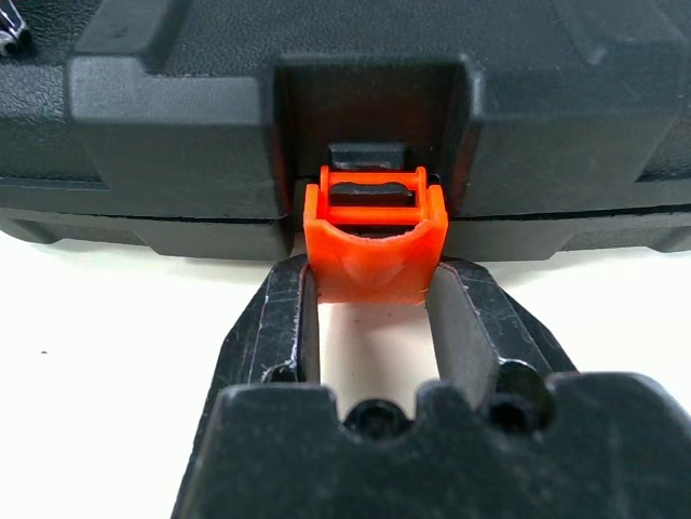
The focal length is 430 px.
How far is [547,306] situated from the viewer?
0.389ft

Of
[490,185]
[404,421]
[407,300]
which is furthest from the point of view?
[407,300]

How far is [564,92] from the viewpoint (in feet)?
0.253

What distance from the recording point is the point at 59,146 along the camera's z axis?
85 millimetres

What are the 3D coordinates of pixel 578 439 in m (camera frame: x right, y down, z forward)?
(0.030, 0.022, 0.053)

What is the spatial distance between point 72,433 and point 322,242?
0.239ft

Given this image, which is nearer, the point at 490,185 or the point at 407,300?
the point at 490,185

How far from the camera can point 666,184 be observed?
0.091 metres

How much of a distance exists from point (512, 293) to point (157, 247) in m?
0.098

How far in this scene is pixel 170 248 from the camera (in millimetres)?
113

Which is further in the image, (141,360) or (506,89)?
(141,360)

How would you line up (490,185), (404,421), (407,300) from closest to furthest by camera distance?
(404,421), (490,185), (407,300)

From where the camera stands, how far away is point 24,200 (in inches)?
3.74

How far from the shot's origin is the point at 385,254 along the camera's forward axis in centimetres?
9.4

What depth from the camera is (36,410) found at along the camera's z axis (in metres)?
0.101

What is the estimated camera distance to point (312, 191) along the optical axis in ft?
0.307

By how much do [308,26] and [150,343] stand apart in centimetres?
8.4

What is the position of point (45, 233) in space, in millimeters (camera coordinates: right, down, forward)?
(-83, -8, 120)

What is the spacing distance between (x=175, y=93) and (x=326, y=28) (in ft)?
0.104

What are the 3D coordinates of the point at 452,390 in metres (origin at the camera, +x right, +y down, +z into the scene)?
(0.016, 0.019, 0.062)

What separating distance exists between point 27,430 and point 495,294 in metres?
0.110

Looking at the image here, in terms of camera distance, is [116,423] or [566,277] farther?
[566,277]
